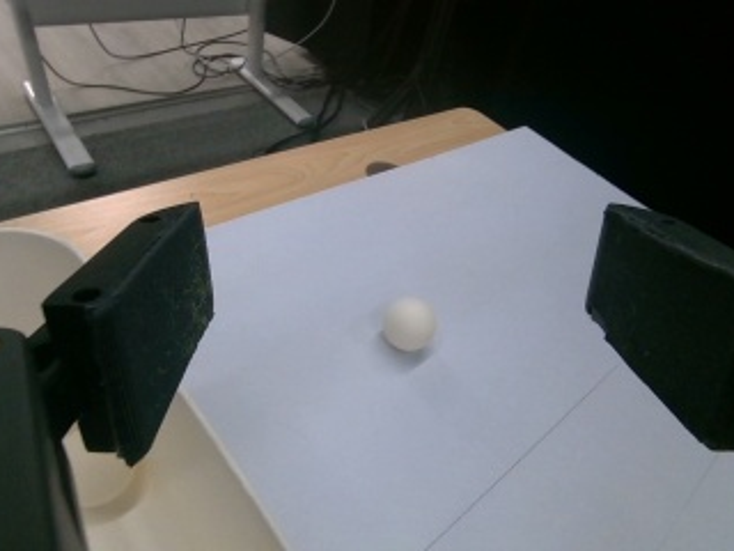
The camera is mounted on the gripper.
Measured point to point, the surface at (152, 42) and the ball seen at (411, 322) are 2270 millimetres apart.
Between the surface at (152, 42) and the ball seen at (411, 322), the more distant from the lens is the surface at (152, 42).
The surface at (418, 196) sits 533 millimetres from the camera.
